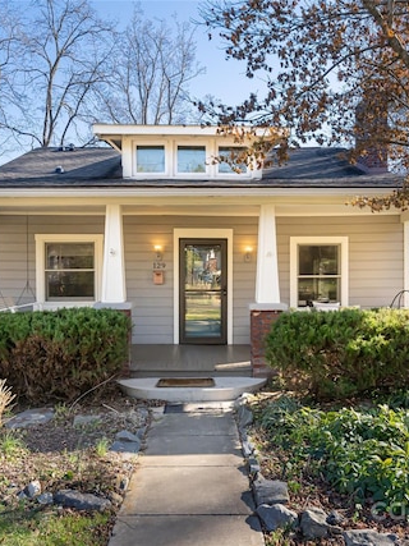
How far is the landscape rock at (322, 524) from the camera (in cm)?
284.2
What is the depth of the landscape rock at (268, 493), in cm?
325.8
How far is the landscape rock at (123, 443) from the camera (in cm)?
434.2
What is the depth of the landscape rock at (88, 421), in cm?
494.9
